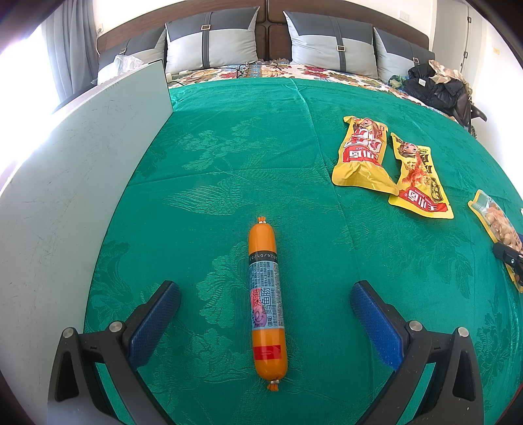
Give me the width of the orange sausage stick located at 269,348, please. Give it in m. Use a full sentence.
Edge to edge, the orange sausage stick located at 269,348 spans 0.015 m.
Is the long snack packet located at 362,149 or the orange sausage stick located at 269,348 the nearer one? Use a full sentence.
In this photo, of the long snack packet located at 362,149 and the orange sausage stick located at 269,348, the one closer to the camera is the orange sausage stick.
